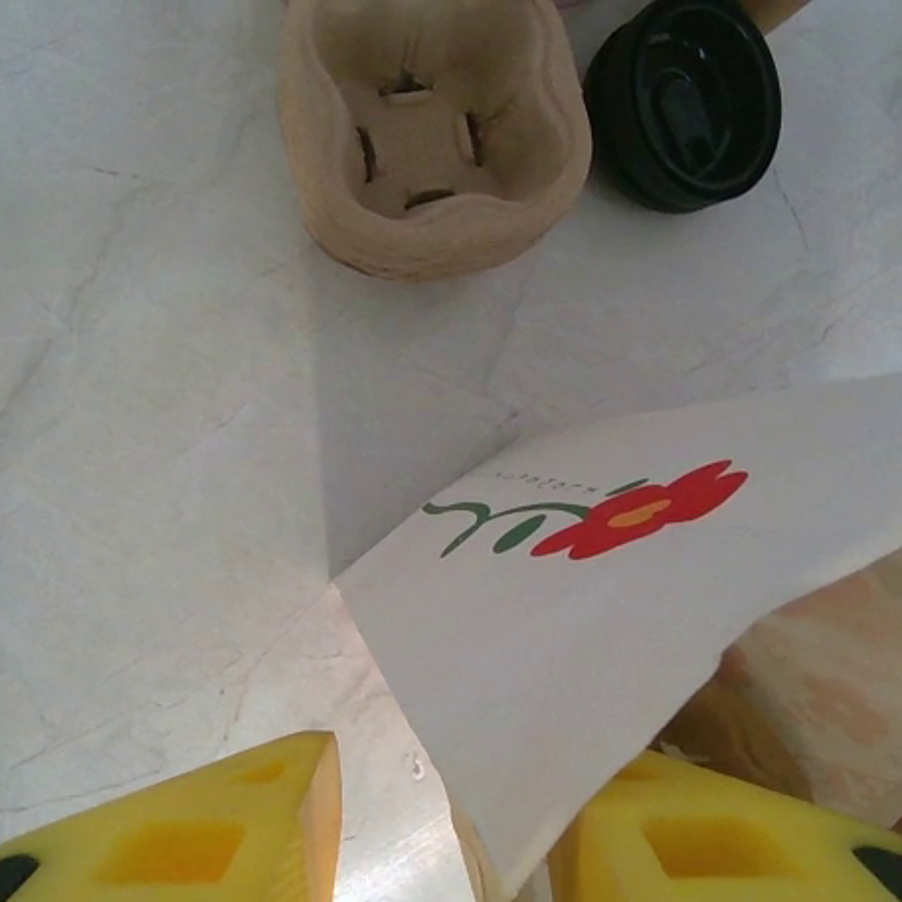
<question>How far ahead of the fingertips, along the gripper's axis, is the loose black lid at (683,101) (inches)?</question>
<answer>approx. 13 inches</answer>
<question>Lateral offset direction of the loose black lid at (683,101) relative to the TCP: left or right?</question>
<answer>right</answer>
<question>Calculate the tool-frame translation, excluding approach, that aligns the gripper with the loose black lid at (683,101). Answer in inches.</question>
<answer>5 inches to the right, 3 inches up</answer>
